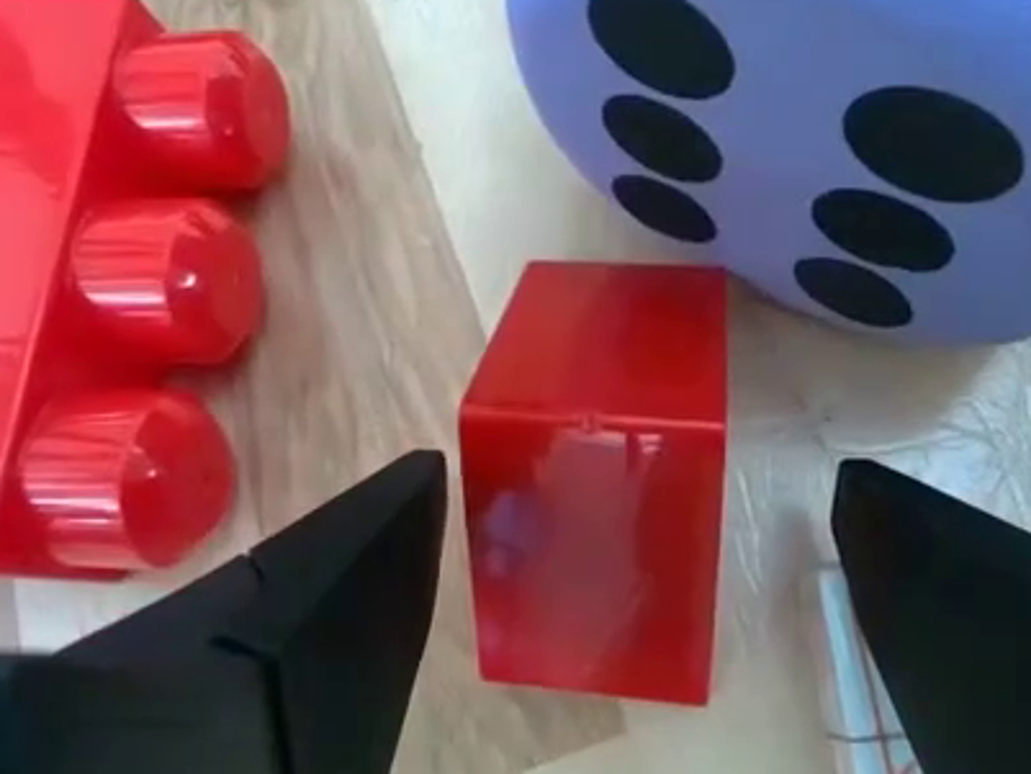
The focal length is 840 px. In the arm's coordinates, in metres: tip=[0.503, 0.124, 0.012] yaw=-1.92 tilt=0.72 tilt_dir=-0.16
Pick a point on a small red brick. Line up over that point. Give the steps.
Small red brick: at (590, 477)
Spot straight below the gripper: (645, 489)
Error right in the picture ≈ -0.005 m
Error up in the picture ≈ 0.000 m
Picture right, in the arm's axes = (cos(yaw), sin(yaw)) = (cos(-1.92), sin(-1.92)) = (-0.342, -0.940)
Picture up, in the arm's axes = (-sin(yaw), cos(yaw)) = (0.940, -0.342)
Move = error right × picture right + error up × picture up = -0.005 × (-0.342, -0.940) + 0.000 × (0.940, -0.342) = (0.002, 0.005) m
Goal = tip + move = (0.503, 0.124) + (0.002, 0.005) = (0.505, 0.129) m
Distance to move = √(0.002² + 0.005²) = 0.005 m
Lined up already (within 0.02 m)? 0.005 < 0.02, so yes
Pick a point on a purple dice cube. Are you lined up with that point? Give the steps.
Purple dice cube: at (911, 73)
Spot straight below the gripper: (645, 489)
Error right in the picture ≈ 0.027 m
Error up in the picture ≈ 0.028 m
Picture right, in the arm's axes = (cos(yaw), sin(yaw)) = (cos(-1.92), sin(-1.92)) = (-0.342, -0.940)
Picture up, in the arm's axes = (-sin(yaw), cos(yaw)) = (0.940, -0.342)
Move = error right × picture right + error up × picture up = 0.027 × (-0.342, -0.940) + 0.028 × (0.940, -0.342) = (0.017, -0.035) m
Goal = tip + move = (0.503, 0.124) + (0.017, -0.035) = (0.520, 0.089) m
Distance to move = √(0.017² + (-0.035)²) = 0.039 m
Lined up (within 0.02 m)? 0.039 ≥ 0.02, so no
